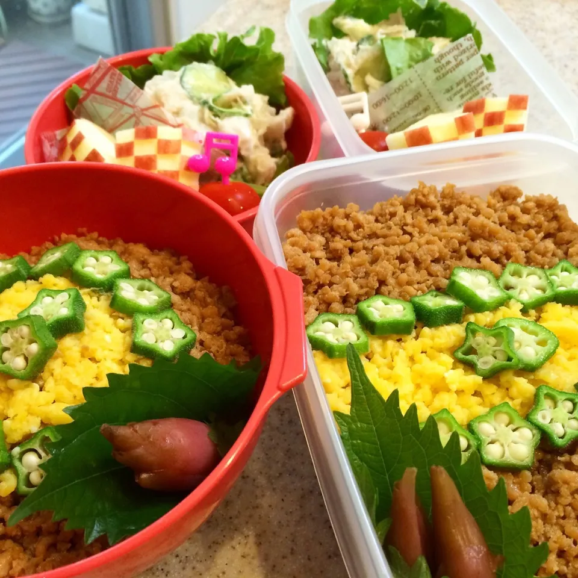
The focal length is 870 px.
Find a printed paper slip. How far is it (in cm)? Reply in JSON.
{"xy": [431, 87], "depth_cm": 36.1}
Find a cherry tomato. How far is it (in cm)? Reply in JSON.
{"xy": [231, 195], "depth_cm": 32.5}
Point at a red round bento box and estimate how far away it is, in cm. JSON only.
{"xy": [60, 118], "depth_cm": 34.7}
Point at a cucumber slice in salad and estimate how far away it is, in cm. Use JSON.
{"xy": [213, 90], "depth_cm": 36.4}
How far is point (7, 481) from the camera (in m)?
0.250
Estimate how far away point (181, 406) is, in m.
0.257
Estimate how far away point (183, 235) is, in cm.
29.3
